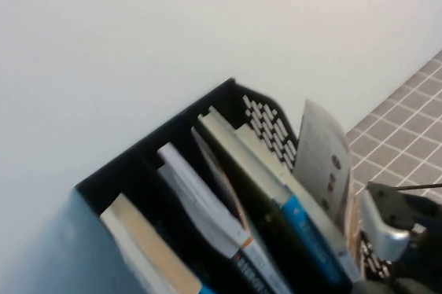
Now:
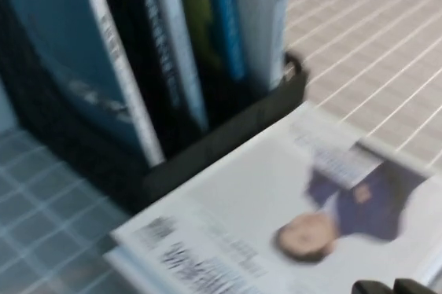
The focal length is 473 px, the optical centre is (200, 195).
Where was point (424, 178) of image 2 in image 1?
out of view
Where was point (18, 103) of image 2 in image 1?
out of view
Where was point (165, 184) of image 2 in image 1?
out of view
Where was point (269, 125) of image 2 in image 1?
out of view
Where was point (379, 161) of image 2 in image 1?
out of view
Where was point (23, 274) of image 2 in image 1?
out of view
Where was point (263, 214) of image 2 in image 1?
out of view
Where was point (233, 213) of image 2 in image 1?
out of view
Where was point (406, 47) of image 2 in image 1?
out of view
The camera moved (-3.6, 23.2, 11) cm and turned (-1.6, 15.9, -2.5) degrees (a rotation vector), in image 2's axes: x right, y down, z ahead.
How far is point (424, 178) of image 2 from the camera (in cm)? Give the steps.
Match in image 1: out of view, so can't triangulate
Estimated depth ≈ 47.6 cm
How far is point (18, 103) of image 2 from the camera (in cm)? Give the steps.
Match in image 1: out of view, so can't triangulate
Estimated depth ≈ 59.2 cm
